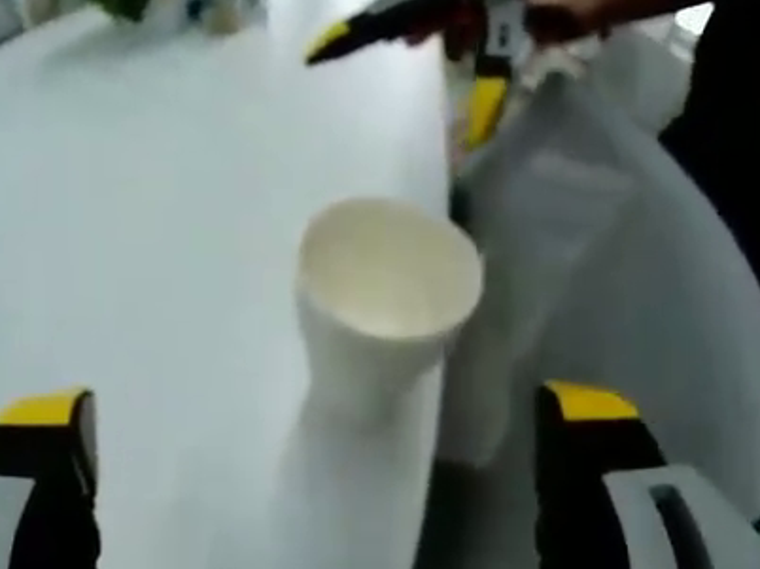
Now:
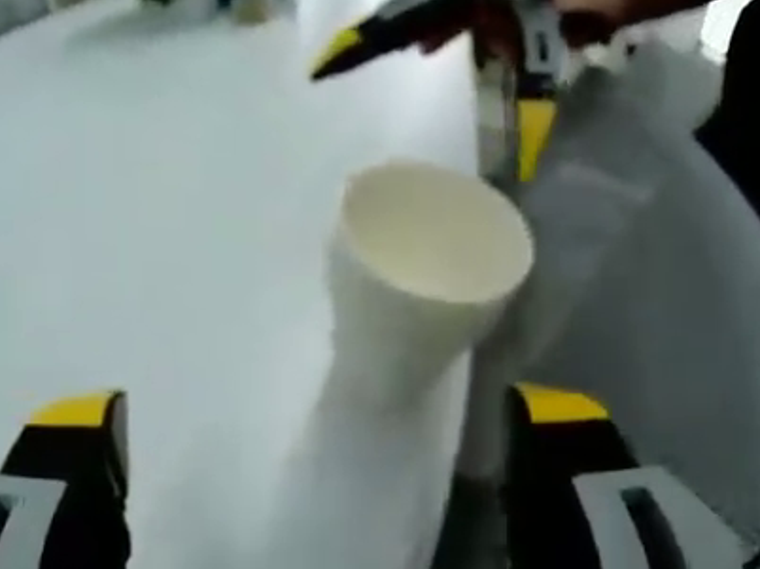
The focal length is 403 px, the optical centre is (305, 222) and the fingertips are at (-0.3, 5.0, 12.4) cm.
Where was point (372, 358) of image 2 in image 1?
[341, 386]
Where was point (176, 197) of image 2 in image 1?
[155, 220]
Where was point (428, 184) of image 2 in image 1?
[384, 222]
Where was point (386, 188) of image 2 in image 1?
[345, 228]
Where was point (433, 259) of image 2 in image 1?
[392, 295]
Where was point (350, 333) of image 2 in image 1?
[323, 364]
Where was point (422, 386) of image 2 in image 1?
[396, 399]
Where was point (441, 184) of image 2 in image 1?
[397, 222]
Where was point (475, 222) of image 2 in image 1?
[430, 256]
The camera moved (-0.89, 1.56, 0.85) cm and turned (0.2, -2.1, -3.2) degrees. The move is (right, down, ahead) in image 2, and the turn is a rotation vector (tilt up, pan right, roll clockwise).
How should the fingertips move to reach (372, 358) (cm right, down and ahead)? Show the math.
Match in image 1: (341, 386)
Lens distortion: too large to triangulate
Estimated depth ≈ 15.4 cm
Right of the camera ≈ 2.7 cm
Down from the camera ≈ 5.5 cm
From the fingertips = (right, down, depth) - fingertips = (2.7, 5.5, 15.4) - (-0.3, 5.0, 12.4) = (3.0, 0.5, 3.0) cm
Is that point where the fingertips would close? no
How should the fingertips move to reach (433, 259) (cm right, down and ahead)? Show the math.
Match in image 1: (392, 295)
Lens distortion: small
With the camera's turn undone = (392, 295) rotated by (-0.2, 2.1, 3.2) degrees = (403, 302)
Disparity in y = 302 - 259 = 43 px
Pixels from centre = 302 - 222 = 80 px
Depth = (focal length * move down - pixels from centre * move ahead) / disparity = (403 * 1.56 - 80 * 0.85) / 43 = (628.68 - 68) / 43 = 560.68 / 43 = 13.0 cm
Right of the camera ≈ 4.3 cm
Down from the camera ≈ 1.3 cm
From the fingertips = (right, down, depth) - fingertips = (4.3, 1.3, 13.0) - (-0.3, 5.0, 12.4) = (4.6, -3.7, 0.6) cm
Is that point where the fingertips would close? no
